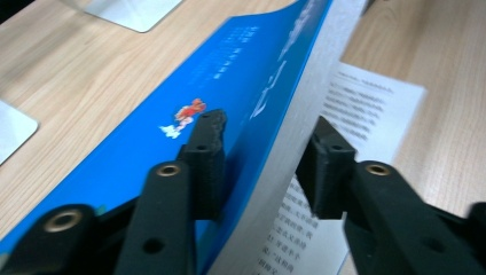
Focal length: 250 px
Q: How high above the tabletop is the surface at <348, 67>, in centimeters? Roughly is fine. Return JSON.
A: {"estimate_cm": 0}
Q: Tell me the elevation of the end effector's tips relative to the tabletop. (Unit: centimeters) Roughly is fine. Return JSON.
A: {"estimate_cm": 7}
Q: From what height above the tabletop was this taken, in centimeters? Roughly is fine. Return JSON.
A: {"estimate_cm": 16}
